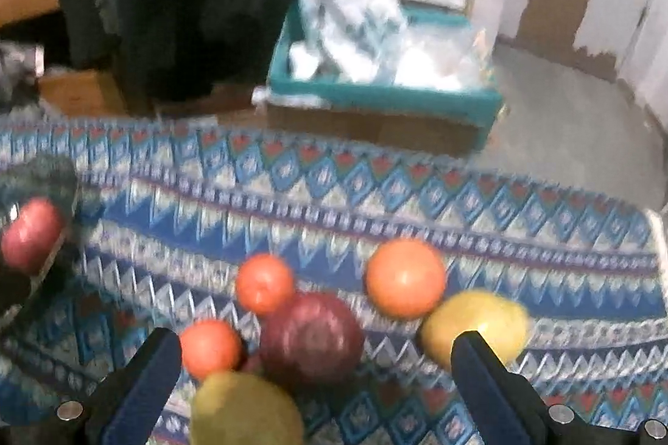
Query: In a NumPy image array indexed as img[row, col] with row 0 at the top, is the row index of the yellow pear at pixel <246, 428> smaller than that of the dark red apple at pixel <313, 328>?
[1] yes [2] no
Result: 2
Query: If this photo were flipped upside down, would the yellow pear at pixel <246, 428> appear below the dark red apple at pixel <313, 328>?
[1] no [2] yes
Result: 1
